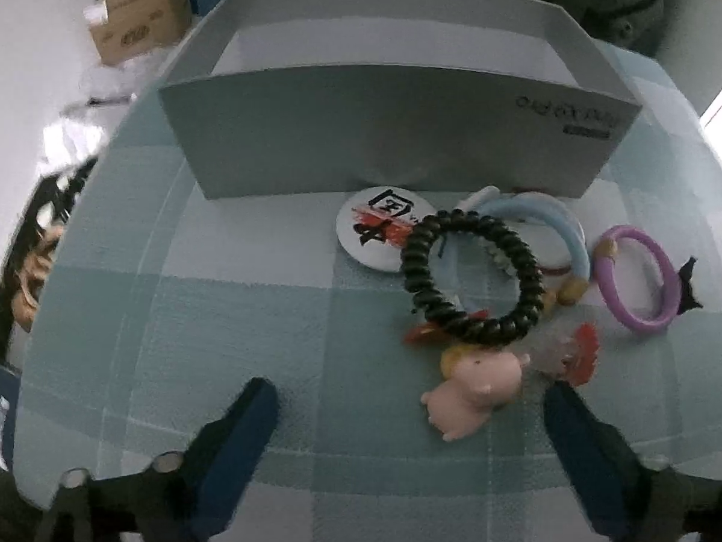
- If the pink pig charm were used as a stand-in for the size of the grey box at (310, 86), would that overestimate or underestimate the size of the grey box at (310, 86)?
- Underestimate
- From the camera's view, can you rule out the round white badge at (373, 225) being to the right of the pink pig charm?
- Yes
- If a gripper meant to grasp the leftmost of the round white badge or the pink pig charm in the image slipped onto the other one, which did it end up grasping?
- The pink pig charm
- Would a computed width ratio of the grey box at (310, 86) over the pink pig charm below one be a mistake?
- Yes
